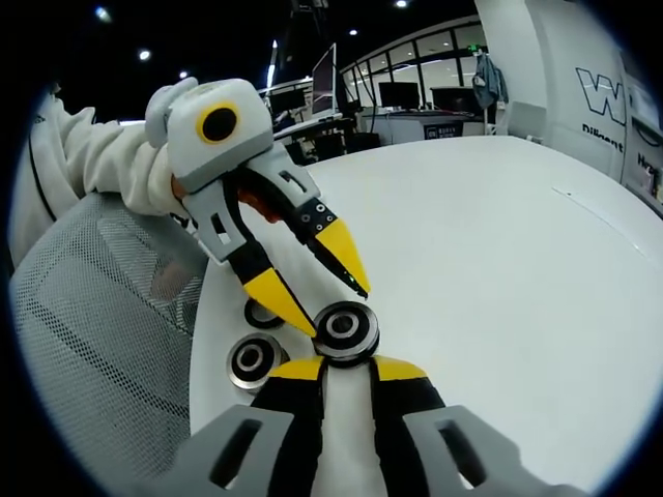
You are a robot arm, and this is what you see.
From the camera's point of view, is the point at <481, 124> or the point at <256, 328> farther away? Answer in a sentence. My answer is the point at <481, 124>.
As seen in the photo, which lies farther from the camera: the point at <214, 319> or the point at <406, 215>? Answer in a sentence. The point at <406, 215> is more distant.
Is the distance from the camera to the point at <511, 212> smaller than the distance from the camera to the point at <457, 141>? yes
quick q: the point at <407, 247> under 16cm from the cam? no
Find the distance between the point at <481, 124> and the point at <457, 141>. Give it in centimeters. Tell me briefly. Roughly 178.4cm.
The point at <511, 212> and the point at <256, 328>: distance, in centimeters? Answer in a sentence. It comes to 31.1cm.
